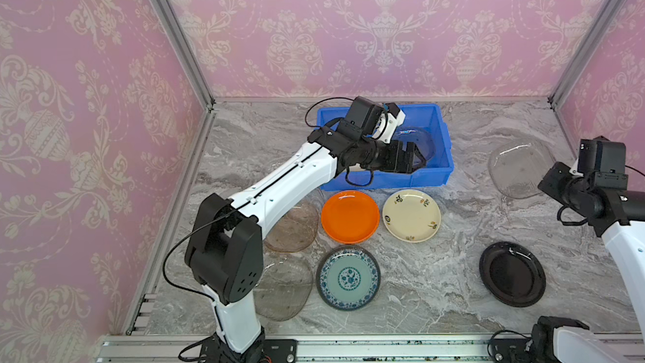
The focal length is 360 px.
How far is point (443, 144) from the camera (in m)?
1.00
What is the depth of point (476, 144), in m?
1.12
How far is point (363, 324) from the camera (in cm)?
80.0
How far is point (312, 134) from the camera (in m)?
0.62
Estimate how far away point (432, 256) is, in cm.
89.6
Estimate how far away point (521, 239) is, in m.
0.92
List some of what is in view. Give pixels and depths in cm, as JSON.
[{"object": "blue patterned ceramic plate", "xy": [348, 278], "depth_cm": 85.8}]
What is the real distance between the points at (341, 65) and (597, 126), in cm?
78.9
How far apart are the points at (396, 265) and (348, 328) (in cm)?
17.7
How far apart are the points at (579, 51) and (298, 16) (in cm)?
84.5
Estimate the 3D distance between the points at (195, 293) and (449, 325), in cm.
54.9
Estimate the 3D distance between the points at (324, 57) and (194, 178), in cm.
53.0
